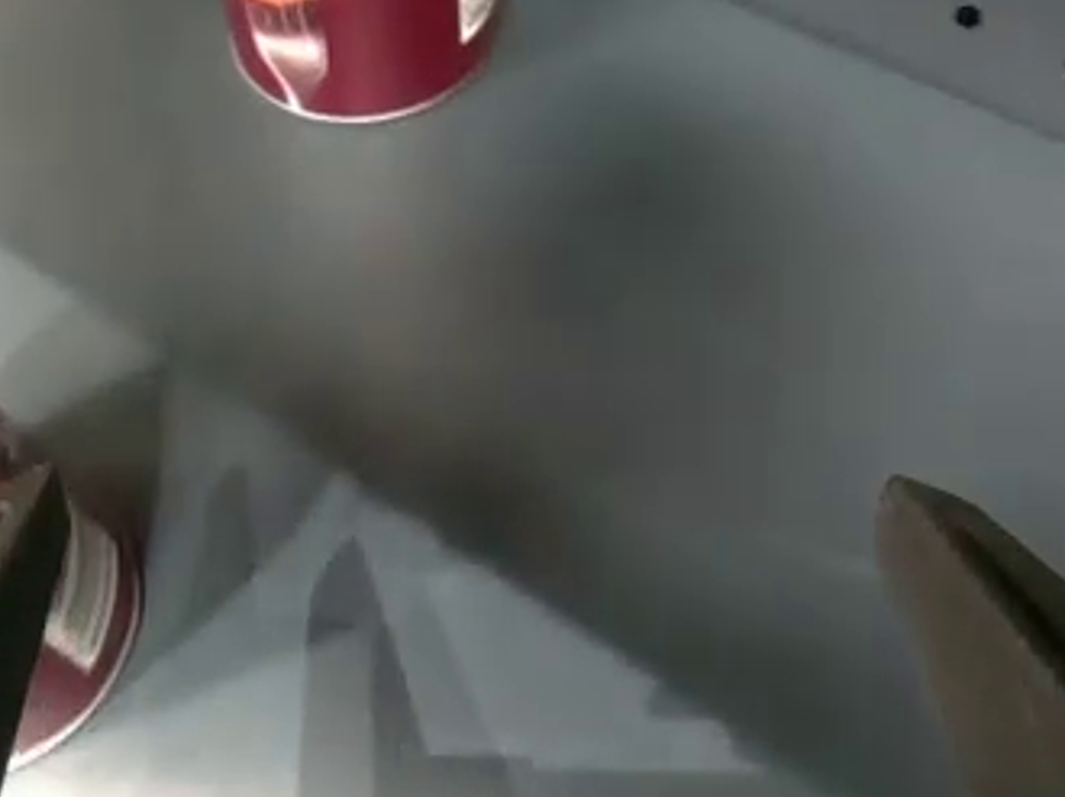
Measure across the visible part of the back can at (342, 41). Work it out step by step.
Physical size ≈ 6.3 cm
Opposite edges: (233, 41), (488, 41)
Apparent size = 488 − 233 = 255 px
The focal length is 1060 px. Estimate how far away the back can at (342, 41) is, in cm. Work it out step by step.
Depth = focal length × physical size ÷ apparent size = 1060 × 6.3 ÷ 255 = 26.2 cm
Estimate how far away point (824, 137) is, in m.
0.26
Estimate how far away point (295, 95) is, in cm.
26.4
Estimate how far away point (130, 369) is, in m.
0.25
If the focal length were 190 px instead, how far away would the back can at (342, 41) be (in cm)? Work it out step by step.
Depth = focal length × physical size ÷ apparent size = 190 × 6.3 ÷ 255 = 4.7 cm
